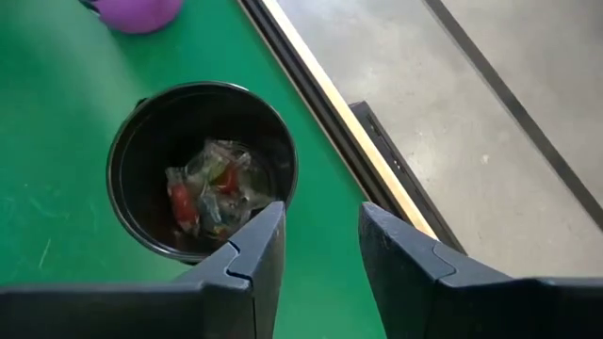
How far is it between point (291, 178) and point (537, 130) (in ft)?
5.095

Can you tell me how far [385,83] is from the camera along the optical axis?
53.18 inches

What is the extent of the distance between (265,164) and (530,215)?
4.404 feet

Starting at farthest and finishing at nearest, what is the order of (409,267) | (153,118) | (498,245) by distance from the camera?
(498,245) → (153,118) → (409,267)

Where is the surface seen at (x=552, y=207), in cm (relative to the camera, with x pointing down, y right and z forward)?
(16.7, 105.1, 126.3)

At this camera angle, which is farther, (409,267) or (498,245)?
(498,245)

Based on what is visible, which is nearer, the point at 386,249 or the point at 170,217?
the point at 386,249

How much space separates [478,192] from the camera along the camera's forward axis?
1249 millimetres

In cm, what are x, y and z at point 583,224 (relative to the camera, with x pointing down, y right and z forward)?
(23.6, 117.4, 125.7)

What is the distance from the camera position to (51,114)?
0.359m

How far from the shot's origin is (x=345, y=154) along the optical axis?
367 mm

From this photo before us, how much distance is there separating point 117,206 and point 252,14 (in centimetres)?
30.8

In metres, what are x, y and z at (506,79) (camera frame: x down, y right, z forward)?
(-0.411, 0.964, 1.419)

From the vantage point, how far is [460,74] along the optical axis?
140.3 cm

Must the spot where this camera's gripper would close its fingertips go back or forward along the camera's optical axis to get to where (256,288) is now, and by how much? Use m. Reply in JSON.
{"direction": "back", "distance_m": 0.047}

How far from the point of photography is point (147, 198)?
277 millimetres

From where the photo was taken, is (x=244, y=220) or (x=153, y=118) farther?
(x=244, y=220)

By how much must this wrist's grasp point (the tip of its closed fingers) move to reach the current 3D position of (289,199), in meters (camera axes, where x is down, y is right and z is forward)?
(0.006, -0.018, 0.129)

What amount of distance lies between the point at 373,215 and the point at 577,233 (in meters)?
1.620

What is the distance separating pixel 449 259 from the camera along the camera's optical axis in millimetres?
66

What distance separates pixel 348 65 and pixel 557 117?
38.96 inches

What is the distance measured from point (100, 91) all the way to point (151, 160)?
0.159 m

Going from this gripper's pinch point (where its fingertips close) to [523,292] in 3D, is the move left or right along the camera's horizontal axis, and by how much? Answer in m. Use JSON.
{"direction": "right", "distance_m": 0.018}

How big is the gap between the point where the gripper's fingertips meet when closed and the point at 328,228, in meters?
0.246

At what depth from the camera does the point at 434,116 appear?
52.33 inches

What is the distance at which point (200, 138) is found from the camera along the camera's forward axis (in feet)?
1.060

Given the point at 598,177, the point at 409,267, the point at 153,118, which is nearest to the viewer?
the point at 409,267
